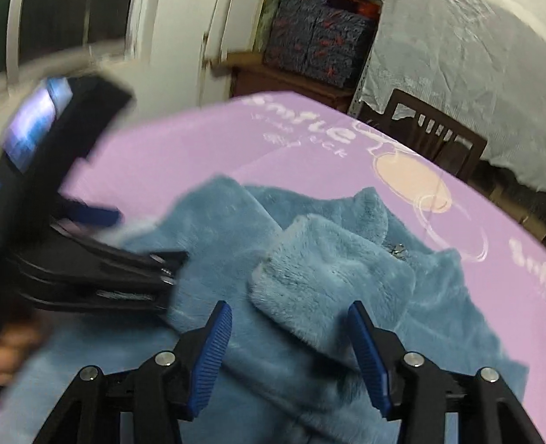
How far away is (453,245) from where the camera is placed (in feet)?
1.031

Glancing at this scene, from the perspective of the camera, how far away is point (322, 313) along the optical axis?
0.135 meters

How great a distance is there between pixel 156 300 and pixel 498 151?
112.0cm

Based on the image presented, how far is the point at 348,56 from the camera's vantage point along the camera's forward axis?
105.4 centimetres

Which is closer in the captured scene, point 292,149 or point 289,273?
point 289,273

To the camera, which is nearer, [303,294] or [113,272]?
[113,272]

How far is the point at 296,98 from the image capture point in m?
0.581

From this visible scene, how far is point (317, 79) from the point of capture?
1192mm

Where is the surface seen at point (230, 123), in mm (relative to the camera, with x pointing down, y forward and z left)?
(-170, 437, 74)

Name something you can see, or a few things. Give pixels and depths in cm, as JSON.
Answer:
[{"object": "folded cuff", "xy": [327, 277], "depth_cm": 14.5}]

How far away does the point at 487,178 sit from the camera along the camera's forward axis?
2.841 feet

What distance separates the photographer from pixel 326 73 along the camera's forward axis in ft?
3.793

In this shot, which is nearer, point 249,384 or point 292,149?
point 249,384

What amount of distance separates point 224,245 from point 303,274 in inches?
3.05

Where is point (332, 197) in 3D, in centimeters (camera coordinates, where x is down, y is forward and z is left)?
(-3.1, 32.8, -7.4)

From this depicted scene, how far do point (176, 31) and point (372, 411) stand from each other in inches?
51.96

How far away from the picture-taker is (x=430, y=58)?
716mm

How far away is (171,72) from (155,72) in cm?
8.5
